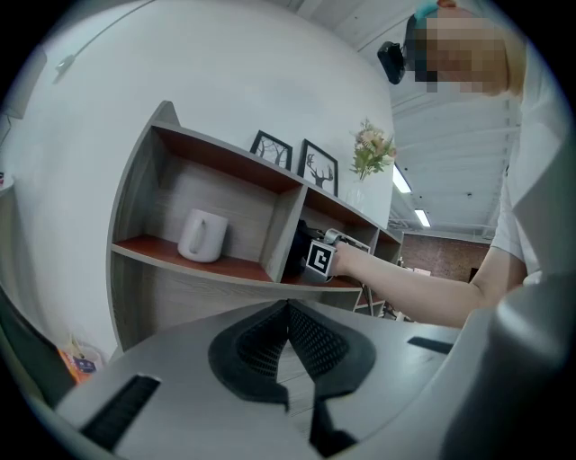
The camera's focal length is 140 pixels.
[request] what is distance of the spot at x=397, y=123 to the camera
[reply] 1225 millimetres.
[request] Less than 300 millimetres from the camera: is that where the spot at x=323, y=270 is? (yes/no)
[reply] Yes.
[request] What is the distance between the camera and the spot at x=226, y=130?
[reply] 298 millimetres.
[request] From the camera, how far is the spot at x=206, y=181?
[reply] 291 millimetres.
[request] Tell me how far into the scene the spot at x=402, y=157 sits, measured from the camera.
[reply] 1707 millimetres.
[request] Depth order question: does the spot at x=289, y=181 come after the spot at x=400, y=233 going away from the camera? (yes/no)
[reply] No.
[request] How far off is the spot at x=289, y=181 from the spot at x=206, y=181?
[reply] 203 millimetres.
